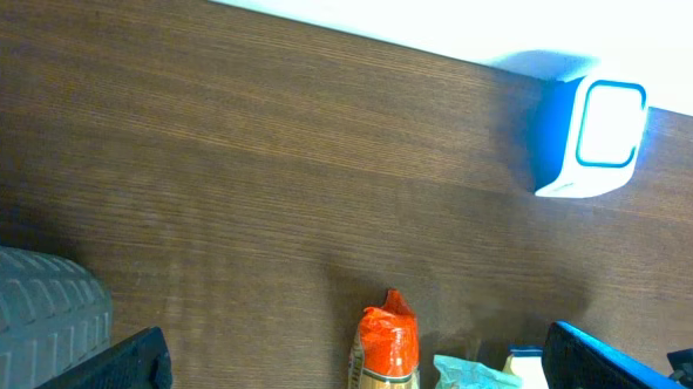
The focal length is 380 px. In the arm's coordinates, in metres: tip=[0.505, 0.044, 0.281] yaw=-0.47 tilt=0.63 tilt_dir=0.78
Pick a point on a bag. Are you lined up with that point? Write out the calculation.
Bag: pixel (385, 355)
Going straight down, the gripper lands at: (292, 284)
Error right in the picture ≈ 0.078 m
Error up in the picture ≈ -0.059 m
Picture right, in the arm's axes = (cos(yaw), sin(yaw)) = (cos(-0.47), sin(-0.47)) = (0.892, -0.453)
Picture up, in the arm's axes = (-sin(yaw), cos(yaw)) = (0.453, 0.892)
Move = error right × picture right + error up × picture up = 0.078 × (0.892, -0.453) + (-0.059) × (0.453, 0.892) = (0.043, -0.088) m
Target = tip + move = (0.505, 0.044) + (0.043, -0.088) = (0.548, -0.044) m
Distance to move = √(0.043² + (-0.088)²) = 0.098 m
Lined up (within 0.02 m)? 0.098 ≥ 0.02, so no
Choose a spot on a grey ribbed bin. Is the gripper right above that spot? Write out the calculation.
Grey ribbed bin: pixel (46, 300)
Going straight down, the gripper lands at: (292, 284)
Error right in the picture ≈ -0.157 m
Error up in the picture ≈ -0.003 m
Picture right, in the arm's axes = (cos(yaw), sin(yaw)) = (cos(-0.47), sin(-0.47)) = (0.892, -0.453)
Picture up, in the arm's axes = (-sin(yaw), cos(yaw)) = (0.453, 0.892)
Move = error right × picture right + error up × picture up = -0.157 × (0.892, -0.453) + (-0.003) × (0.453, 0.892) = (-0.141, 0.068) m
Target = tip + move = (0.505, 0.044) + (-0.141, 0.068) = (0.364, 0.112) m
Distance to move = √((-0.141)² + 0.068²) = 0.157 m
Lined up (within 0.02 m)? 0.157 ≥ 0.02, so no
